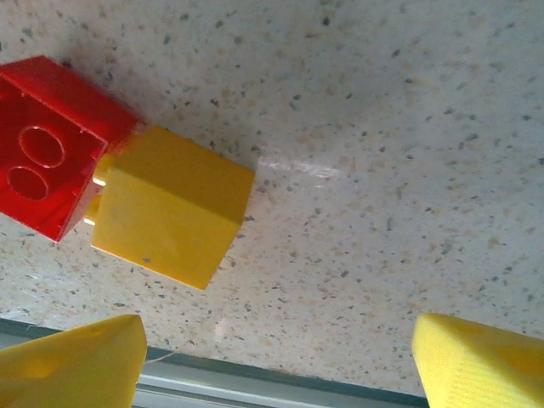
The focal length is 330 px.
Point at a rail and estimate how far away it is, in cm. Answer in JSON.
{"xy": [272, 389], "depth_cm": 20.0}
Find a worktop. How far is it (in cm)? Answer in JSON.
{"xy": [408, 127], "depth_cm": 10.6}
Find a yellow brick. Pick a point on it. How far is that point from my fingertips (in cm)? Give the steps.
Where the fingertips would meet: at (278, 331), depth ≈ 9.3 cm
Yellow brick: at (170, 217), depth ≈ 9.3 cm
Ahead = object depth - fingertip depth = 9.3 - 9.3 = 0.0 cm
Right of the fingertips ≈ -3.0 cm
Down from the fingertips ≈ -3.2 cm
Straight-line distance = √(ahead² + right² + down²) = √(0.0² + (-3.0)² + (-3.2)²) = 4.4 cm
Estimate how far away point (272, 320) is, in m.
0.161
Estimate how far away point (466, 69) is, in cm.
9.6
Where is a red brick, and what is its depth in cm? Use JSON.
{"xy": [51, 144], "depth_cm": 9.6}
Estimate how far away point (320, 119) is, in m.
0.107
